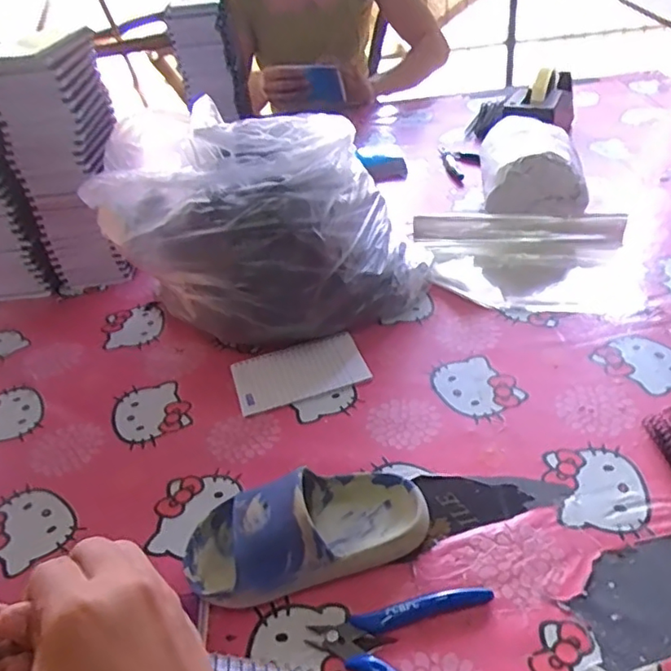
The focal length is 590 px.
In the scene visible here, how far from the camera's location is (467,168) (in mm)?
925

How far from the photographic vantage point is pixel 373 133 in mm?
1120

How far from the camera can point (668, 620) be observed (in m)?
0.378

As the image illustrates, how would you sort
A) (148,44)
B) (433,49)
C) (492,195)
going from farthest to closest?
(148,44), (433,49), (492,195)

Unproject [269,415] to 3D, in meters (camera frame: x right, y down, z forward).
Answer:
(-0.064, 0.077, 0.567)

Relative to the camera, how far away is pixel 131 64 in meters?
1.758

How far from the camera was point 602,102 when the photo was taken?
1115 millimetres

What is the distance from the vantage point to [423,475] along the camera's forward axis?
48.9 cm

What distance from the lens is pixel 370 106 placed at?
4.184 ft

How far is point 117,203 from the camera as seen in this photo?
62.2cm

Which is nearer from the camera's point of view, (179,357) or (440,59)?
(179,357)

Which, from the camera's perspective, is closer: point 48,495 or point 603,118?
point 48,495

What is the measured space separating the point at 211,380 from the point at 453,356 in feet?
0.828

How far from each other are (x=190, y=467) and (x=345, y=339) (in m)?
0.212

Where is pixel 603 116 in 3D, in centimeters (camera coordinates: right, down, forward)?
(48.3, -39.7, 106.5)

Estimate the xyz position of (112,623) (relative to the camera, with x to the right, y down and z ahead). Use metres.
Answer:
(-0.085, 0.110, 0.225)

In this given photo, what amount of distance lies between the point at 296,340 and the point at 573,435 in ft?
0.954

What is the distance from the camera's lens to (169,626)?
24.2 cm

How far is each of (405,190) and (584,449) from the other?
55.7 centimetres

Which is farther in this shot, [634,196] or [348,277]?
[634,196]

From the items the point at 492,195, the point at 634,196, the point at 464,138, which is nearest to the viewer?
the point at 492,195

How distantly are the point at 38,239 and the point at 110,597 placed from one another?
0.640m

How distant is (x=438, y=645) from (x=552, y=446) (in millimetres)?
195
